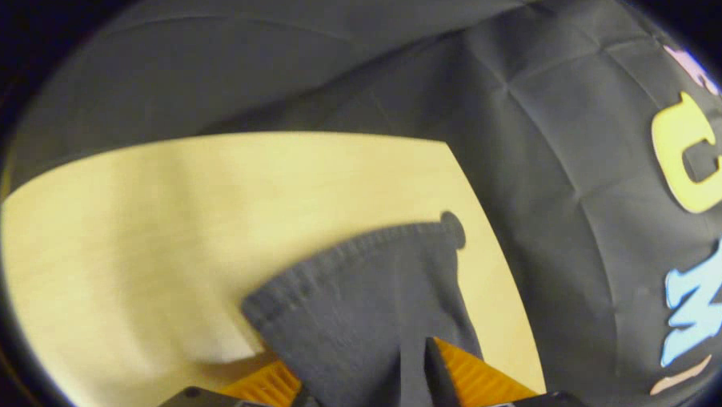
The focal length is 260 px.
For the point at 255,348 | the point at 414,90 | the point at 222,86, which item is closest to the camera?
the point at 255,348

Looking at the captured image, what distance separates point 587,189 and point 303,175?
0.64 m

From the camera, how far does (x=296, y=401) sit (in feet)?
0.21

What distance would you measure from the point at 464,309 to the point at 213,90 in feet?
2.79

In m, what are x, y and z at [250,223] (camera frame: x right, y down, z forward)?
(-0.076, 0.014, 0.162)

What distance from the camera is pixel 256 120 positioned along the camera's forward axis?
864 millimetres

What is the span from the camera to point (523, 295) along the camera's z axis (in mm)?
535

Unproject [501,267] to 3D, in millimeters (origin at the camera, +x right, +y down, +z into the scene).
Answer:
(266, 131, 413)

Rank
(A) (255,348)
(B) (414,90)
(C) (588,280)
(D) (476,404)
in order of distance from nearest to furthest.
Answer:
(D) (476,404) < (A) (255,348) < (C) (588,280) < (B) (414,90)

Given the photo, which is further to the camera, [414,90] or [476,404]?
[414,90]

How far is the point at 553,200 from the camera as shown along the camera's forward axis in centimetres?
50.4

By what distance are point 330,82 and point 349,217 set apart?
0.82 meters

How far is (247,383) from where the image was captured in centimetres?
6.9

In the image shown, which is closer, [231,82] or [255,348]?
[255,348]

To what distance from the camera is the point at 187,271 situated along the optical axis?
0.392 ft

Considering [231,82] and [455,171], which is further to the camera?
[231,82]

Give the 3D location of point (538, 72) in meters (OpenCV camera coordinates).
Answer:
(0.498, -0.461, 0.512)

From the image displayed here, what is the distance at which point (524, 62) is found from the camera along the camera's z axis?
1.758ft

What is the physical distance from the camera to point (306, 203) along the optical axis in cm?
20.3

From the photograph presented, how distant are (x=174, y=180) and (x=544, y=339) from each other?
83.3 cm

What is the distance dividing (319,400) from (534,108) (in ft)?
2.57

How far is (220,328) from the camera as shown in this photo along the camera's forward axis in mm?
114

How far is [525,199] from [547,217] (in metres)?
0.08
